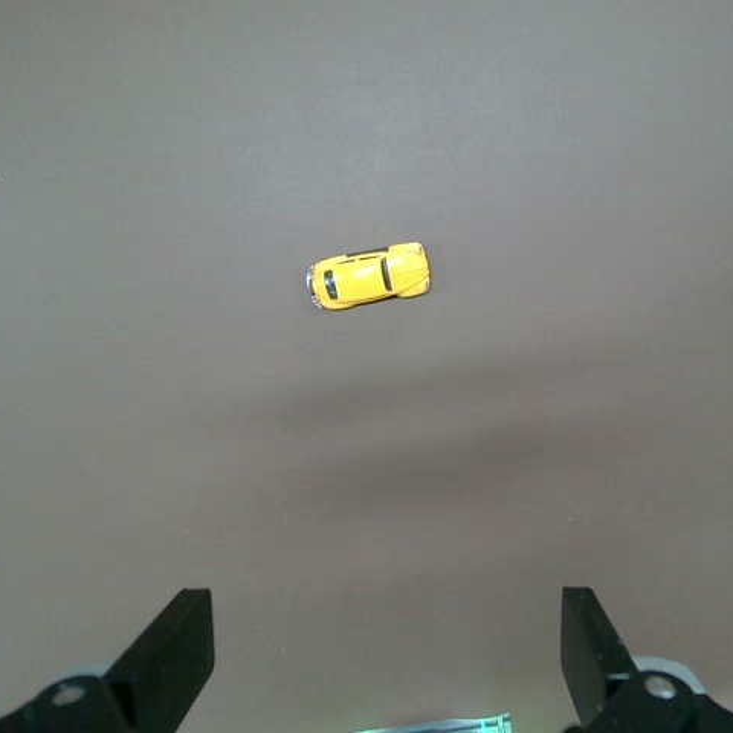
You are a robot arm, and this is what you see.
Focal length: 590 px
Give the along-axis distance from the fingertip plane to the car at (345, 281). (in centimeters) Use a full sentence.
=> Depth-wise, along the approach, the car at (345, 281) lies in front of the fingers by 36.6 cm.
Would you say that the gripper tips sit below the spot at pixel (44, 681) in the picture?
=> No.
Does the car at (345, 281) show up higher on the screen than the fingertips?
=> Yes.
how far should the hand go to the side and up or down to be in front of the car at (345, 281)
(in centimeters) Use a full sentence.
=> Lining up the fingers on the car at (345, 281) means moving them 6.1 cm left and 11.1 cm up.
